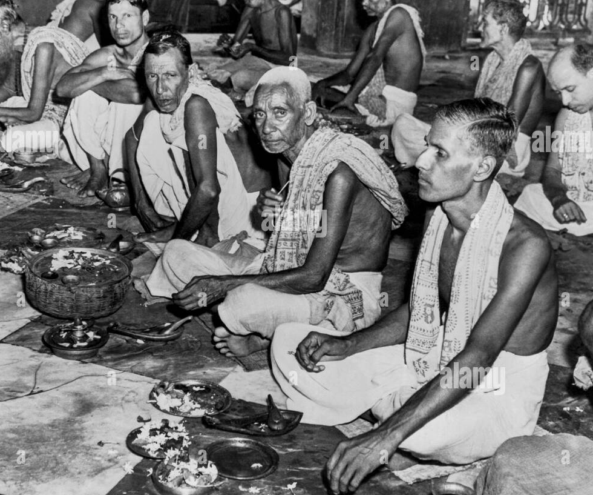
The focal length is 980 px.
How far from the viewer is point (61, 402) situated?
14.5 feet

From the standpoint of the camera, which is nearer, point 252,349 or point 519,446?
point 519,446

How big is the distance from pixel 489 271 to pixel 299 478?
112 centimetres

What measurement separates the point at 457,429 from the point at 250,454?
861 millimetres

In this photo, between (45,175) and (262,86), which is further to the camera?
(45,175)

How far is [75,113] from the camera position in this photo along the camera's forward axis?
7.44 metres

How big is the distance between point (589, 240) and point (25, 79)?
180 inches

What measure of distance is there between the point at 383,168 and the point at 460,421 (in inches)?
55.5

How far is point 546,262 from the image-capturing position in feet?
12.4

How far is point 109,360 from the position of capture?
4.84 metres

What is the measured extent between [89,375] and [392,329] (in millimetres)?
1474

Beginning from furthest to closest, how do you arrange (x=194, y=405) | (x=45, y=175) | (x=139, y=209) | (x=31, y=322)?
(x=45, y=175) → (x=139, y=209) → (x=31, y=322) → (x=194, y=405)

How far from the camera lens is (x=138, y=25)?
704cm

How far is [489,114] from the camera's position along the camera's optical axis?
3767 millimetres

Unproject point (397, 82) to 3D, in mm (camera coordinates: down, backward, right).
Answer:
(-1609, -9514, 981)

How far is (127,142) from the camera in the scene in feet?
21.5

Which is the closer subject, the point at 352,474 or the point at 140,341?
the point at 352,474

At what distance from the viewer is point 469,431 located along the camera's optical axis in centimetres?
384

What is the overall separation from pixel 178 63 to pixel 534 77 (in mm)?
3277

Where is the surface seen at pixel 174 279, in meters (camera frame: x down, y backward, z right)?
(0.18, -5.33, -0.67)

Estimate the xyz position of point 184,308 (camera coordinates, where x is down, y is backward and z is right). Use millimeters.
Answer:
(300, -4795, -552)

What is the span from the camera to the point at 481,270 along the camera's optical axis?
3857mm

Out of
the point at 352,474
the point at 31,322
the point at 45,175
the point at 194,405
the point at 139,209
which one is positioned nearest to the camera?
the point at 352,474
